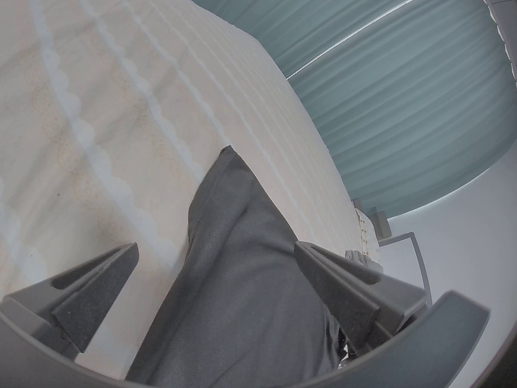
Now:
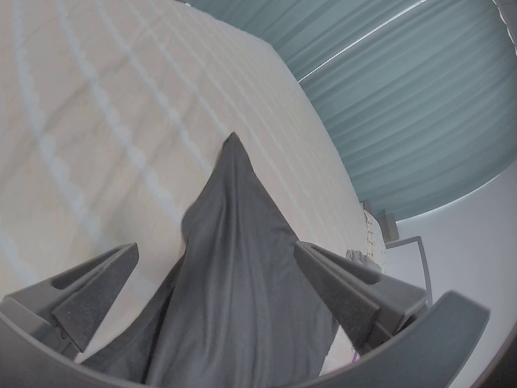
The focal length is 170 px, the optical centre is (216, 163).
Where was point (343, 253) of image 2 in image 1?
[343, 253]
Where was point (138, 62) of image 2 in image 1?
[106, 28]
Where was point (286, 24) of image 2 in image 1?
[274, 21]
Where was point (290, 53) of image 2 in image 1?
[278, 50]
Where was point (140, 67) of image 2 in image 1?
[108, 33]
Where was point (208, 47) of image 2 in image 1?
[193, 28]
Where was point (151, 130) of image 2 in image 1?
[109, 101]
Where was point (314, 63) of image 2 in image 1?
[303, 60]
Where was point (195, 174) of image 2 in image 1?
[168, 160]
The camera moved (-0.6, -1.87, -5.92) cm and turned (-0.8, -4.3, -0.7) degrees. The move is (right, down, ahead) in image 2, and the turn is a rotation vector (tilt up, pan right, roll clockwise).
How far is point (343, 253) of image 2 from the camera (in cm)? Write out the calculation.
Same point in image 1: (343, 253)
Lens distortion: too large to triangulate
Depth ≈ 47.5 cm
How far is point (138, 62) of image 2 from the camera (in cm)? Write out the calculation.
Same point in image 1: (106, 28)
Lens distortion: too large to triangulate
Depth ≈ 21.8 cm
